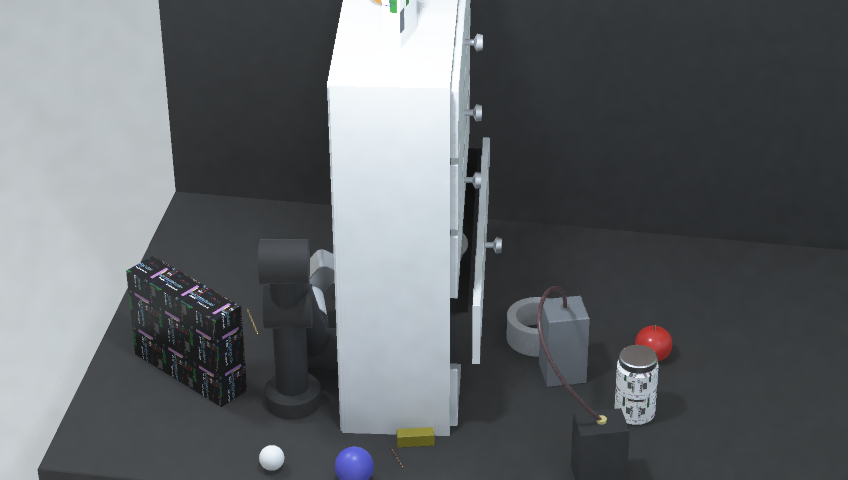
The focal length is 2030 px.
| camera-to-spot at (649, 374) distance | 3.25 meters |
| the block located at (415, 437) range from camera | 3.25 meters |
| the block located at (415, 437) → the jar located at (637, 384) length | 0.37 meters |
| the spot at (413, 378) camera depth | 3.22 meters |
